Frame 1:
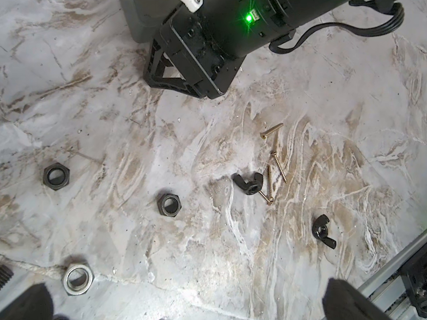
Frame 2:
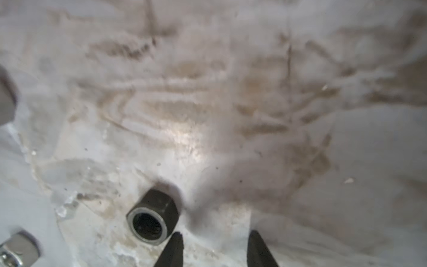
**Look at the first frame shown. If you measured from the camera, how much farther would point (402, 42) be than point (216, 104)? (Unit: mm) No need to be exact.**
Approximately 191 millimeters

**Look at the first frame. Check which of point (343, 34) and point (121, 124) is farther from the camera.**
Point (343, 34)

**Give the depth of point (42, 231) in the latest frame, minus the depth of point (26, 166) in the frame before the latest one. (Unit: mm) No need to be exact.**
-98 millimeters

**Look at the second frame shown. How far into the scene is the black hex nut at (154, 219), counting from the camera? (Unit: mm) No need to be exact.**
Approximately 98 millimeters

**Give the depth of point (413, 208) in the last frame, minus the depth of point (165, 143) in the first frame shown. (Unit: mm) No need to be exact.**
-214 millimeters

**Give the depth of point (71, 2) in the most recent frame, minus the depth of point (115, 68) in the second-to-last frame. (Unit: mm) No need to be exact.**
-195 millimeters

